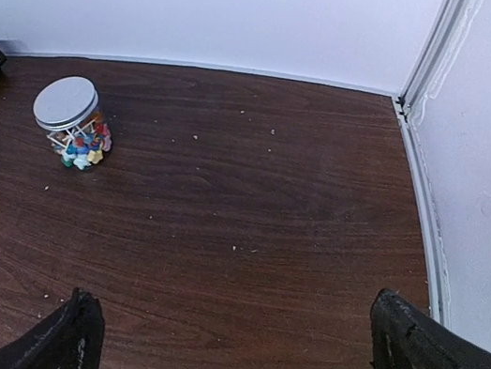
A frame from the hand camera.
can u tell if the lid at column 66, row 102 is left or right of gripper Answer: Left.
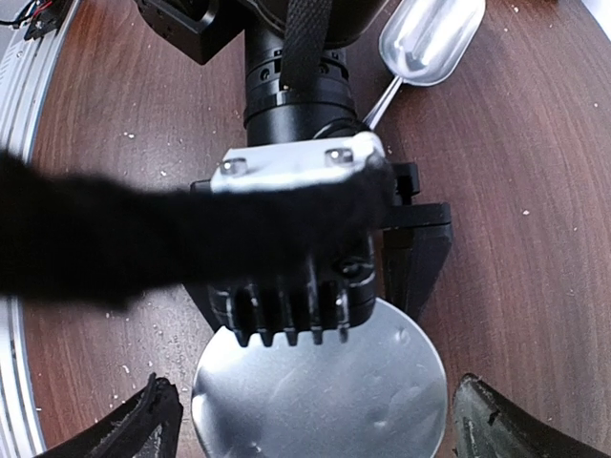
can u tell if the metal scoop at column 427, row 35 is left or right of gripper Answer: Right.
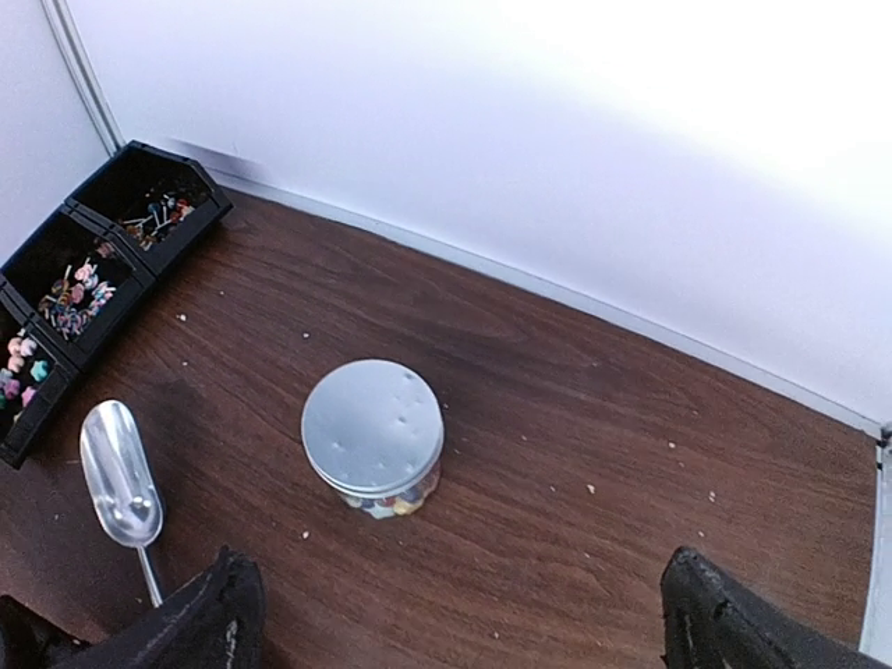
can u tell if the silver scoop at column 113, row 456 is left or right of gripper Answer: Left.
